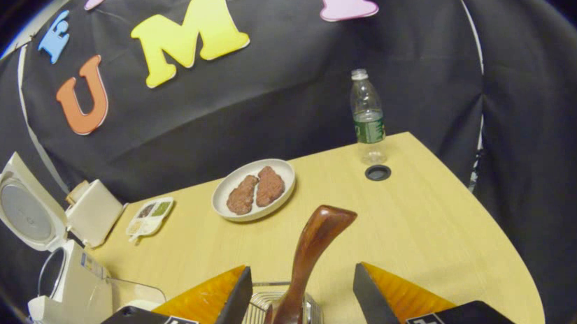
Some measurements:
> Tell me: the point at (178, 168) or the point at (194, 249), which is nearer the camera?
It's the point at (194, 249).
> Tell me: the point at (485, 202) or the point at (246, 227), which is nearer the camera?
It's the point at (246, 227).
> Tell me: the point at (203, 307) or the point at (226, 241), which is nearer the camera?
It's the point at (203, 307).
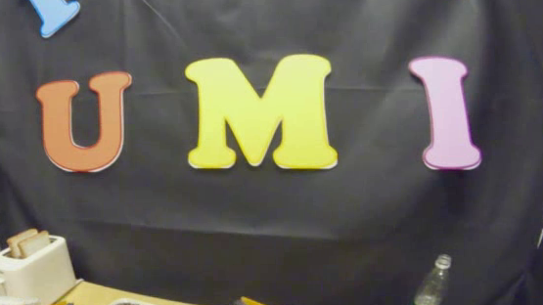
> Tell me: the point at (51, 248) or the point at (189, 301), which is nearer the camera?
It's the point at (51, 248).
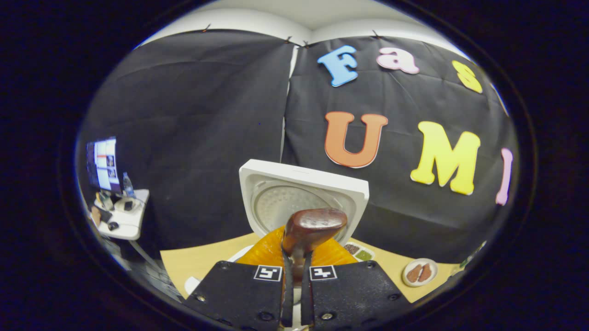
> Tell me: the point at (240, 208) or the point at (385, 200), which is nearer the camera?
It's the point at (385, 200).
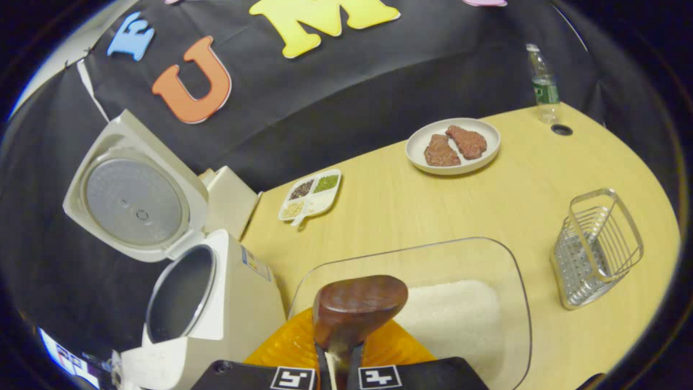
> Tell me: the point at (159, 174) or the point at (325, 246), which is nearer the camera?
It's the point at (159, 174).
